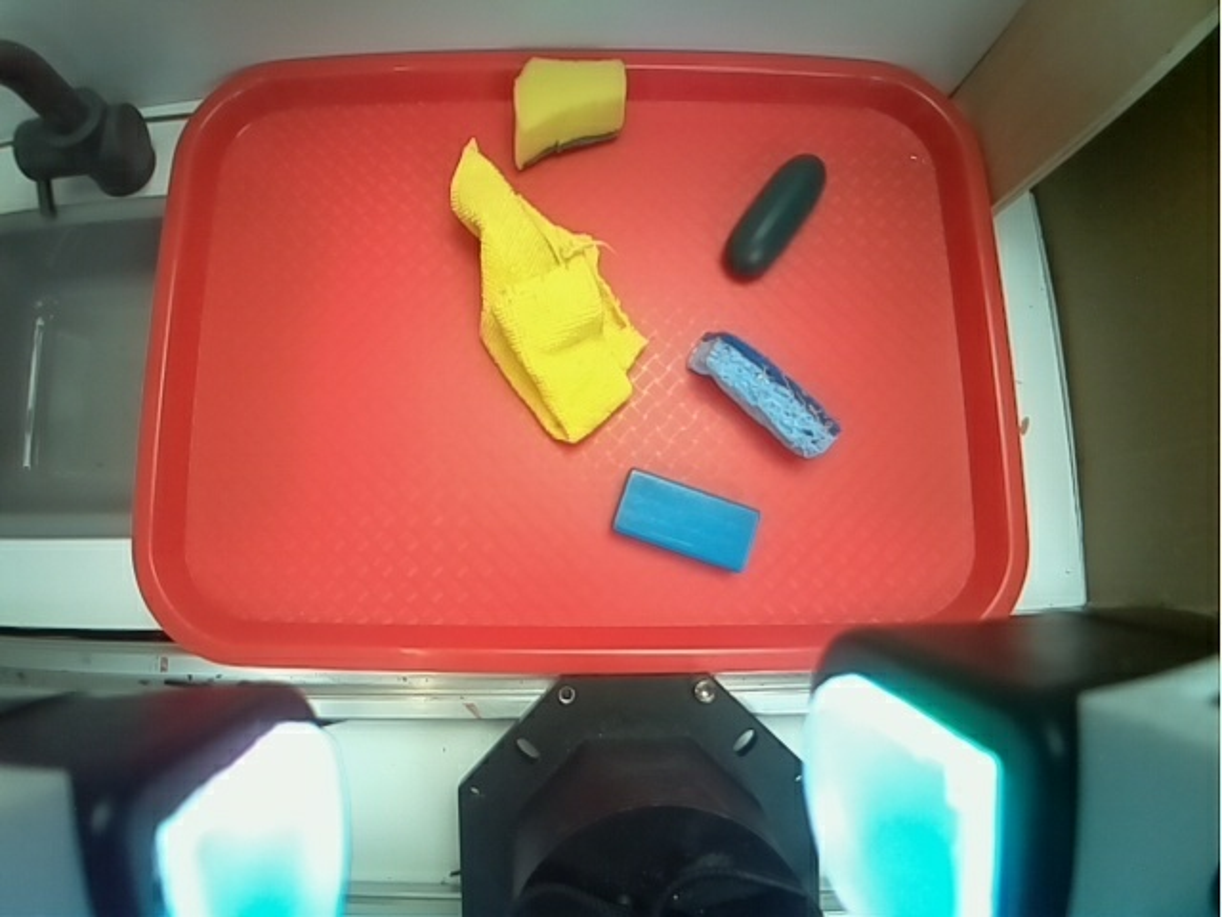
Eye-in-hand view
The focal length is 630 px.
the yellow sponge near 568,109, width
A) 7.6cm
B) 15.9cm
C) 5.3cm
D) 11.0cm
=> C
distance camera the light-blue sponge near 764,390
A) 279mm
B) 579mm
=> A
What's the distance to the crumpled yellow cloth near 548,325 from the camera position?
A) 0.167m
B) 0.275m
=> B
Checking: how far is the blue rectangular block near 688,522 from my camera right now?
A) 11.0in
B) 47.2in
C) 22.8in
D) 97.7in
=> A
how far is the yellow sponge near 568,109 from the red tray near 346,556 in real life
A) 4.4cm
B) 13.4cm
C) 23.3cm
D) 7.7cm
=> C
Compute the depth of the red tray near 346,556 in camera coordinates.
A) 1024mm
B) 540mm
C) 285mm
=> C
